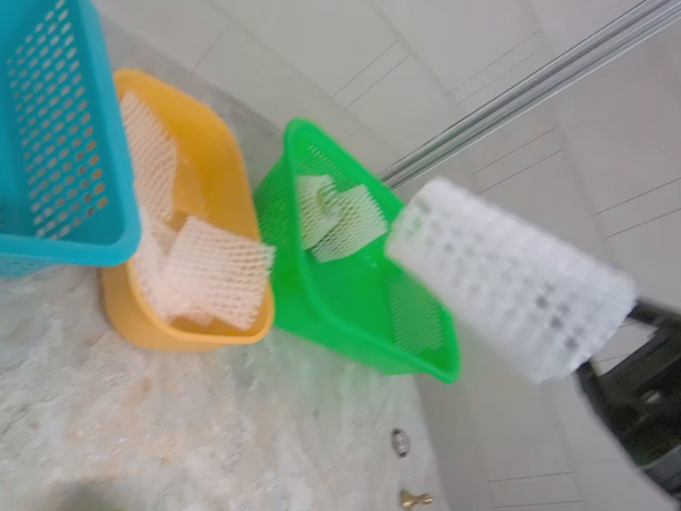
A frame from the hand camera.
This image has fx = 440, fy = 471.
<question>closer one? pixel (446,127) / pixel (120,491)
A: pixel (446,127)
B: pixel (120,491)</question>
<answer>B</answer>
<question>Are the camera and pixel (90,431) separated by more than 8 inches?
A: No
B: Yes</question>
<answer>B</answer>
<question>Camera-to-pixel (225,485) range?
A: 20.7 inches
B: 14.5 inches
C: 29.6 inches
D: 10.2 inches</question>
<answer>B</answer>
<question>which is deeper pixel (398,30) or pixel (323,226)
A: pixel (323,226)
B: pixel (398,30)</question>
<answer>B</answer>
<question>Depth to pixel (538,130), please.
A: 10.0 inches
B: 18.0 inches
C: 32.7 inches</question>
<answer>C</answer>
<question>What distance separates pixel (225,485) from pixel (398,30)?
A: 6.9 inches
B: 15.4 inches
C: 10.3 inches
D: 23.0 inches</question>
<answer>D</answer>
